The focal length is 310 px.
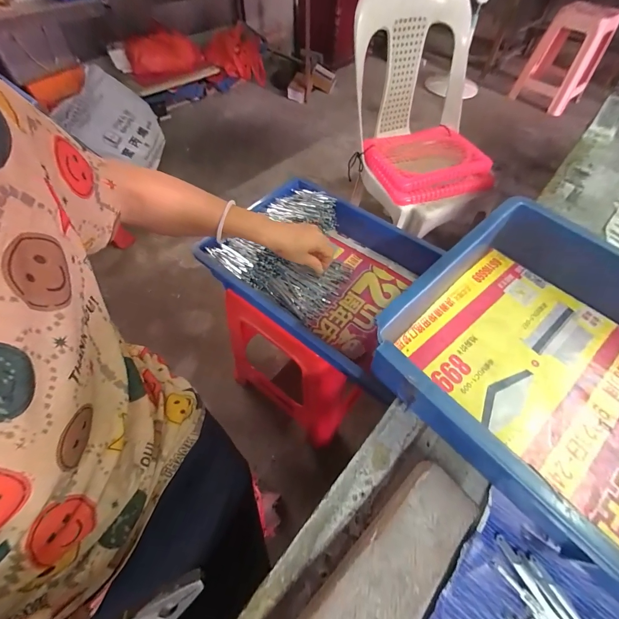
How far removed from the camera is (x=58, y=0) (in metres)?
1.089

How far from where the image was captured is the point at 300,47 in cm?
223.5

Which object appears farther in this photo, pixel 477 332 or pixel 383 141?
pixel 383 141

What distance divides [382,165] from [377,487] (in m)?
0.875

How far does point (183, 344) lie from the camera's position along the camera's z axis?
1.035 metres

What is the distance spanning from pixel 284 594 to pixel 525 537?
19.5 centimetres

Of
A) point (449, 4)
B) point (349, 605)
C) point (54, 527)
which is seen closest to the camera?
point (349, 605)

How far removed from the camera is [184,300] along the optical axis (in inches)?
44.82

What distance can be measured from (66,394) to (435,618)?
1.014 feet

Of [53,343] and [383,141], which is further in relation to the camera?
[383,141]

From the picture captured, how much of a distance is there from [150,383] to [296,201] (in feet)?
1.378

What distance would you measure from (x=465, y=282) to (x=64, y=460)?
16.81 inches

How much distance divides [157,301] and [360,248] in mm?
804

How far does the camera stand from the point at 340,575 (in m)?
0.212

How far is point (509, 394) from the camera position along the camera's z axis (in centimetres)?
30.3

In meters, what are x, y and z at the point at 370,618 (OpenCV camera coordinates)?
(0.040, 0.197, 0.200)

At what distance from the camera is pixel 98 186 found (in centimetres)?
30.4

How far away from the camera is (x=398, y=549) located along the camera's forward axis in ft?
0.718

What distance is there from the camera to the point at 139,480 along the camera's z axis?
0.309 m

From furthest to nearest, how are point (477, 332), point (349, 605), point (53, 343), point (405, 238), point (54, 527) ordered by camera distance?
point (405, 238) > point (477, 332) > point (54, 527) > point (53, 343) > point (349, 605)

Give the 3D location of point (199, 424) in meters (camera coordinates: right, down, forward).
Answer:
(-0.138, 0.145, 0.399)

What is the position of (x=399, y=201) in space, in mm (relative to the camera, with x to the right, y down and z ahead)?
(255, -304, 847)

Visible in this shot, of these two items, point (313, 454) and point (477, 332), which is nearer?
point (477, 332)
